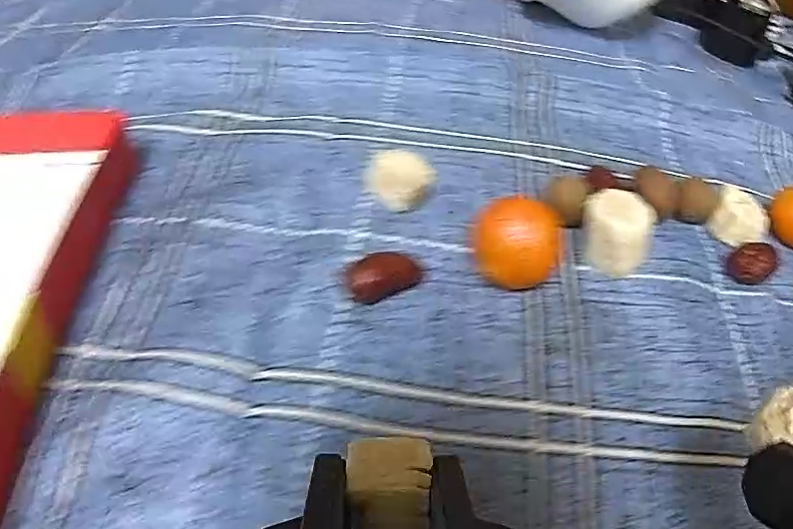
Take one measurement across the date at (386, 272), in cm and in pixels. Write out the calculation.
Real span ~ 2.7 cm
Opposite edges: (346, 289), (415, 261)
Span in pixels = sqrt((415 - 346)**2 + (289 - 261)**2) = 74 px
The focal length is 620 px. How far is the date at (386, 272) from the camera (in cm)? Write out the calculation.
Distance from the camera = focal length * real span / span in pixels = 620 * 2.7 / 74 = 22.6 cm
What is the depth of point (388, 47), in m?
0.36
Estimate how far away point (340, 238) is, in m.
0.24
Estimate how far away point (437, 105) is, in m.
0.31
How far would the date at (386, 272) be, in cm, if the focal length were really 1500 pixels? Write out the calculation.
Distance from the camera = focal length * real span / span in pixels = 1500 * 2.7 / 74 = 54.7 cm
